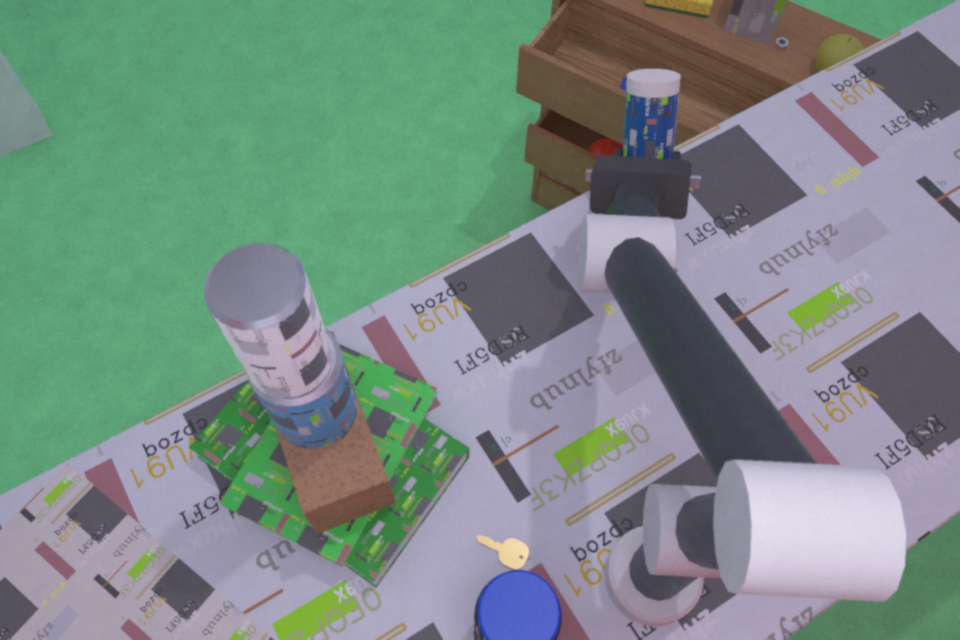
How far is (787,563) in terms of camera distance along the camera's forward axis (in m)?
0.39

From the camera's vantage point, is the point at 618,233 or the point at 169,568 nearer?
the point at 618,233

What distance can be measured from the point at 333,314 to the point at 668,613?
125.4 cm

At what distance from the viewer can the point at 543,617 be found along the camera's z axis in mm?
632

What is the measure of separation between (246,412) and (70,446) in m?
1.08

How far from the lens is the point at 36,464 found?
5.564 ft

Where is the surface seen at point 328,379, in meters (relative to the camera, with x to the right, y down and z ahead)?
(-0.116, 0.046, 0.638)

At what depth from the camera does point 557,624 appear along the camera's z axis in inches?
24.82

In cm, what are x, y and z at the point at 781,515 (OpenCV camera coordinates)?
(14.2, 9.2, 39.1)

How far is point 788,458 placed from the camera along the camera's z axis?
430mm

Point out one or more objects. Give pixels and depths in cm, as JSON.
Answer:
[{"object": "can", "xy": [269, 318], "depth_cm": 52.5}]

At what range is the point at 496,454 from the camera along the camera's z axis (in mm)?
847

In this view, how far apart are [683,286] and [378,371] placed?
13.93 inches

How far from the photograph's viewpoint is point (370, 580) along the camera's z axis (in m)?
0.76

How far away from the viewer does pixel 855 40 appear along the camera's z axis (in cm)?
128.6

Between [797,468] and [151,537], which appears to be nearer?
[797,468]

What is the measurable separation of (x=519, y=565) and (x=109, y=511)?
0.41 m

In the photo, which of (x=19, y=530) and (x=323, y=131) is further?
(x=323, y=131)
